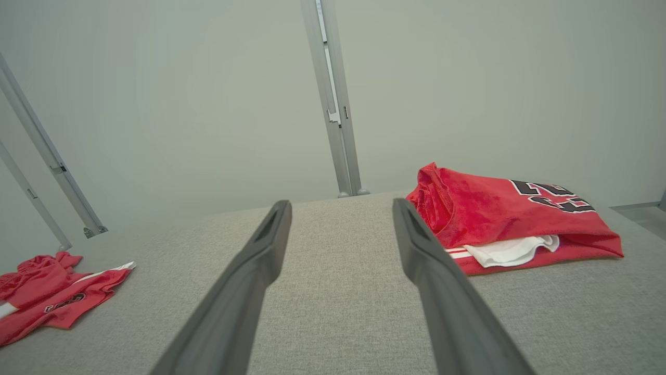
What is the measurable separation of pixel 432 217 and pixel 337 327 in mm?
190

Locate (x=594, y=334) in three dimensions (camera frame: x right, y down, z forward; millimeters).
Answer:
(221, 125, 203)

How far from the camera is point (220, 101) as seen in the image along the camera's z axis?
2.500 feet

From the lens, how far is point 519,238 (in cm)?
29.3

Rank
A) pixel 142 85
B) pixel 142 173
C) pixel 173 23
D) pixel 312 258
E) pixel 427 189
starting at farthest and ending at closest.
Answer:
pixel 142 173
pixel 142 85
pixel 173 23
pixel 427 189
pixel 312 258

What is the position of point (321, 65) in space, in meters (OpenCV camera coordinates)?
(-0.030, -0.330, 0.699)

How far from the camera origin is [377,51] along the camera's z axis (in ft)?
2.209

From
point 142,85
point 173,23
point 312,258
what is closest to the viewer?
point 312,258

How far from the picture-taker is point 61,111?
2.695 ft

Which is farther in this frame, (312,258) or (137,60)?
(137,60)

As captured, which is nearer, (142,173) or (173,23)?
(173,23)

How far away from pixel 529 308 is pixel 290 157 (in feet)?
2.271

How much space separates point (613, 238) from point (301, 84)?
0.696 m

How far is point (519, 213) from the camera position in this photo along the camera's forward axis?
0.960ft

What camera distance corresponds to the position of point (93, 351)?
0.277 metres

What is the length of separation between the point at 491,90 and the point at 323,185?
0.547 m

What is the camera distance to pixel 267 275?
0.082 meters

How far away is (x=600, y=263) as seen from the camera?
0.264 m

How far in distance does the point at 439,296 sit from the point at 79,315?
46.3cm

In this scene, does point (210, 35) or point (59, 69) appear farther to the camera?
point (59, 69)

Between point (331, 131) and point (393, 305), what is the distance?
0.585 meters

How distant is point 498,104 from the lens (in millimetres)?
691

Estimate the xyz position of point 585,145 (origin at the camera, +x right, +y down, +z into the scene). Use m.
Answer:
(0.721, -0.119, 0.705)
